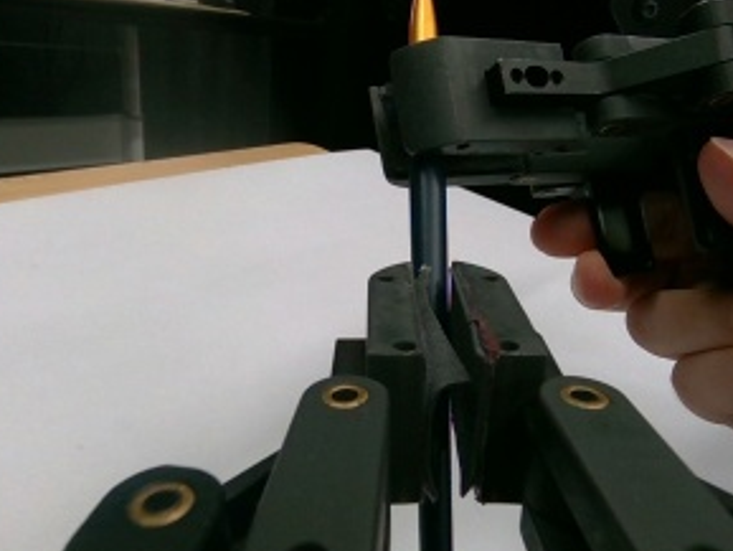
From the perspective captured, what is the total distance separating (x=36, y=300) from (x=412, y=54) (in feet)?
0.854

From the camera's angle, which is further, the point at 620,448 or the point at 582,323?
the point at 582,323

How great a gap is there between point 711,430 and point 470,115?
25.7 centimetres

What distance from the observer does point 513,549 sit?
0.659ft

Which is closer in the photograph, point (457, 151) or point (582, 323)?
point (457, 151)

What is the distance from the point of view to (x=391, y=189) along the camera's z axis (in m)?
0.536

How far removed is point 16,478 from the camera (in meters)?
0.196

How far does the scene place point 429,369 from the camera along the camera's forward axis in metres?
0.083

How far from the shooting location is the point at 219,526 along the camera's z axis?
0.056 m

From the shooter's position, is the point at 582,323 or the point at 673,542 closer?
the point at 673,542

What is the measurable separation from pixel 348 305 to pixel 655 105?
0.767 ft

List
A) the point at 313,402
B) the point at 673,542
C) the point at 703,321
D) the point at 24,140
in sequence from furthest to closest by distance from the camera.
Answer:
the point at 24,140 > the point at 703,321 > the point at 313,402 > the point at 673,542

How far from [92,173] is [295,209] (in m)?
0.200

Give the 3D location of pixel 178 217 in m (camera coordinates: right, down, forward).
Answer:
(-0.136, -0.042, 0.405)

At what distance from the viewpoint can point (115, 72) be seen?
5.449 ft

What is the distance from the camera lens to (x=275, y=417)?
0.241 meters

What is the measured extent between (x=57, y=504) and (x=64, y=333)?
0.103 metres

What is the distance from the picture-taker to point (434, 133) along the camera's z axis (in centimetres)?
11.2

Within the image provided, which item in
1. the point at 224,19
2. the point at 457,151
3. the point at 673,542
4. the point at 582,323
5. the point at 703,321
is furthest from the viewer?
the point at 224,19

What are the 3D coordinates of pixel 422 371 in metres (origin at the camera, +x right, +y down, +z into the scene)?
(0.008, 0.013, 0.076)

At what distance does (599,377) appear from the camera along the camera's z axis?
30.7cm

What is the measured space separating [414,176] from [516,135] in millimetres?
24

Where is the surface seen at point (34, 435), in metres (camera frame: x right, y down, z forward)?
(-0.128, 0.062, 0.213)
